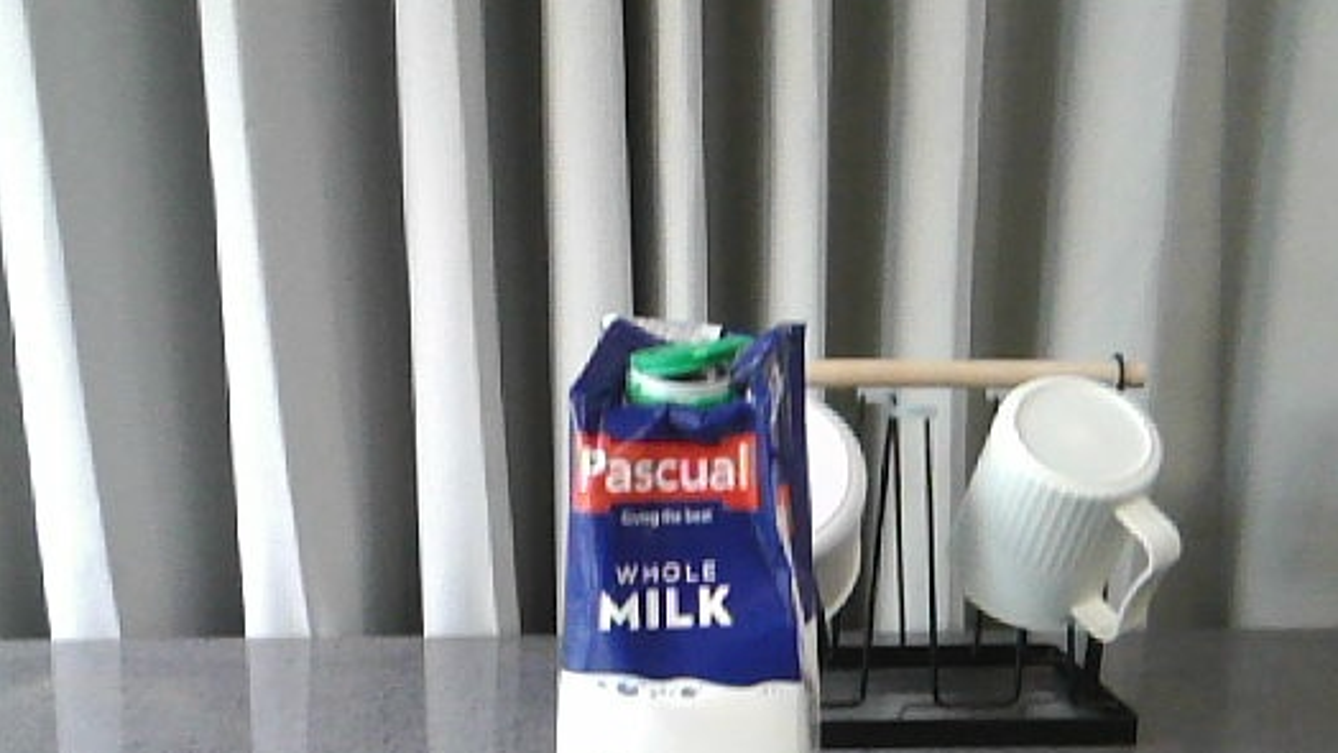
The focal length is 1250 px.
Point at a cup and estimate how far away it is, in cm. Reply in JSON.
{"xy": [1058, 506], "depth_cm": 56.0}
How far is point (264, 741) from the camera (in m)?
0.60
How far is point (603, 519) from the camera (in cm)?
33.1
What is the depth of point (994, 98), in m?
0.77
